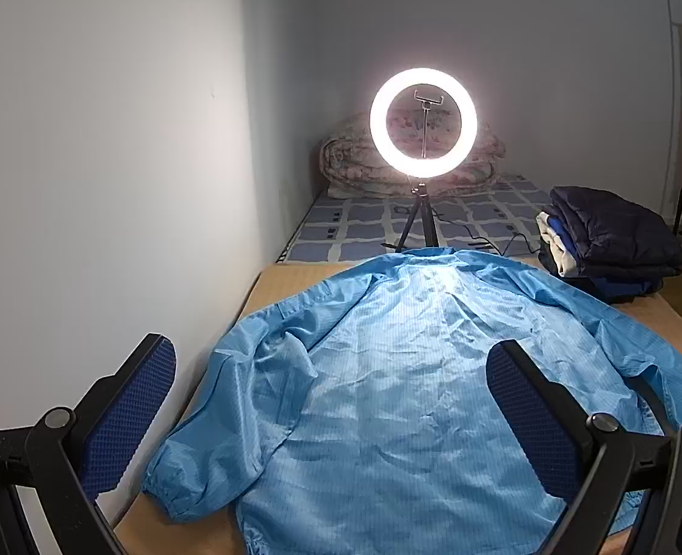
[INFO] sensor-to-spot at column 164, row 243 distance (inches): 19
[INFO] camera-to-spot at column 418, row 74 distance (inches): 30
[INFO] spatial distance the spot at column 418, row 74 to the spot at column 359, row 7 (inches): 41
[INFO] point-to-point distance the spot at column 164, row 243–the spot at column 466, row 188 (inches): 49
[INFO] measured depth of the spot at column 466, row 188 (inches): 56
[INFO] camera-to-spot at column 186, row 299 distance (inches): 22
